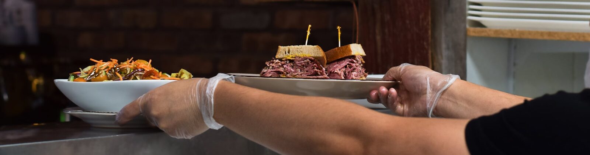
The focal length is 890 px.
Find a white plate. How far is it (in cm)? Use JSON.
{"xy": [314, 86], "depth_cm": 148.5}
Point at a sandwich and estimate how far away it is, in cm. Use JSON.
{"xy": [297, 62], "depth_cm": 168.5}
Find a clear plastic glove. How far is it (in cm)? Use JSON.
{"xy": [178, 106], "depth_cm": 141.3}
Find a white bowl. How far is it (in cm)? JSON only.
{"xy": [106, 92], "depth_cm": 144.8}
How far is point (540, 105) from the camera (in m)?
1.11
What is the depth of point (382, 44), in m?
2.41
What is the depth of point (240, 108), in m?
1.34
